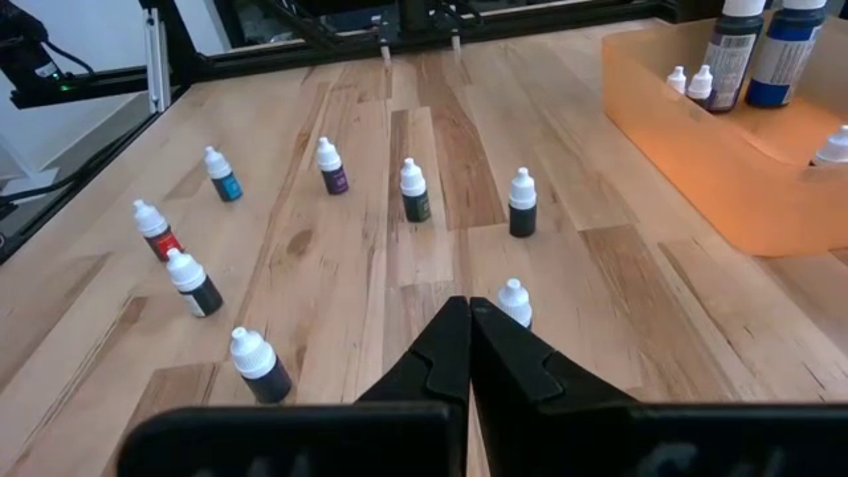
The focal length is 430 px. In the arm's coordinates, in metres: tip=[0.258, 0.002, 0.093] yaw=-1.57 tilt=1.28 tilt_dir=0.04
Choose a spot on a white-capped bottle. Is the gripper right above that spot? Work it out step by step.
White-capped bottle: at (190, 278)
Where the gripper would land: below the picture
Error right in the picture ~ -0.163 m
Error up in the picture ~ 0.115 m
Picture right, in the arm's axes = (cos(yaw), sin(yaw)) = (cos(-1.57), sin(-1.57)) = (0.001, -1.000)
Picture up, in the arm's axes = (-sin(yaw), cos(yaw)) = (1.000, 0.001)
Move = error right * picture right + error up * picture up = -0.163 * (0.001, -1.000) + 0.115 * (1.000, 0.001) = (0.115, 0.163) m
New position = tip + move = (0.258, 0.002) + (0.115, 0.163) = (0.373, 0.165) m
Distance to move = sqrt(0.115**2 + 0.163**2) = 0.199 m
Lined up (within 0.02 m)? 0.199 >= 0.02, so no
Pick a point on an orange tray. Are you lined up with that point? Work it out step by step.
Orange tray: at (734, 157)
Where the gripper would land: below the picture
Error right in the picture ~ 0.161 m
Error up in the picture ~ 0.148 m
Picture right, in the arm's axes = (cos(yaw), sin(yaw)) = (cos(-1.57), sin(-1.57)) = (0.001, -1.000)
Picture up, in the arm's axes = (-sin(yaw), cos(yaw)) = (1.000, 0.001)
Move = error right * picture right + error up * picture up = 0.161 * (0.001, -1.000) + 0.148 * (1.000, 0.001) = (0.148, -0.161) m
New position = tip + move = (0.258, 0.002) + (0.148, -0.161) = (0.406, -0.159) m
Distance to move = sqrt(0.148**2 + (-0.161)**2) = 0.219 m
Lined up (within 0.02 m)? 0.219 >= 0.02, so no
